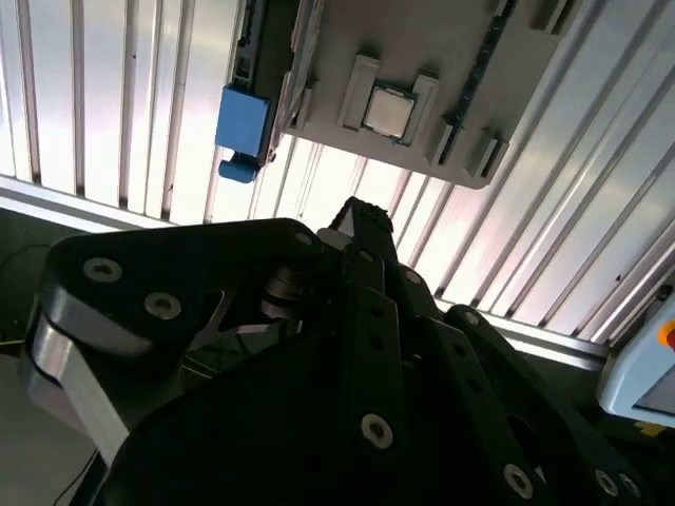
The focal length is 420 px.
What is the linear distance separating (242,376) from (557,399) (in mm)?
74

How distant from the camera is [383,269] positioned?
122mm

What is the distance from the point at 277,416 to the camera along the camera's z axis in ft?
0.222

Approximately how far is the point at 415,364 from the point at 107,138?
1.193 ft

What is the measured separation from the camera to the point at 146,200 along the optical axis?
0.390 m

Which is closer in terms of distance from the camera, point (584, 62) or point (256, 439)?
point (256, 439)

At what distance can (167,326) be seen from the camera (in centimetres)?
6.9

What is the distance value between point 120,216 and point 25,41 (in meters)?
0.155

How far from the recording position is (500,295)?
42.5cm

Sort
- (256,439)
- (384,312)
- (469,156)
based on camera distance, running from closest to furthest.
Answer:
(256,439) → (384,312) → (469,156)

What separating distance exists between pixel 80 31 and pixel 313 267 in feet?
1.083

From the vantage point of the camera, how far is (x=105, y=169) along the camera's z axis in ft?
1.231

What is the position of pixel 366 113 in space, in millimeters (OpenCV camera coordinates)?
(24, -107, 326)

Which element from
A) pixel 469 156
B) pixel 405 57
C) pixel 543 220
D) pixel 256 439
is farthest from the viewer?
pixel 543 220

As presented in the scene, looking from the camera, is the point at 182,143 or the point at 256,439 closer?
the point at 256,439

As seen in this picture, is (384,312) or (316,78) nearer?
(384,312)

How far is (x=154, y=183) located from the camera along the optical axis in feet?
1.247

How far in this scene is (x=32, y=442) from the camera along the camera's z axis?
52.93 inches

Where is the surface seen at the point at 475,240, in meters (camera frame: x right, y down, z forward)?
(0.132, -0.010, 0.394)

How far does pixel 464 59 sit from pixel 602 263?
24.1 cm

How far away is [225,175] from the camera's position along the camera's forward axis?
195mm

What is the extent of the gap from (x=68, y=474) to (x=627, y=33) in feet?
5.406

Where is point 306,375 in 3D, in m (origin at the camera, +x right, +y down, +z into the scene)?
(-0.005, 0.023, 0.078)
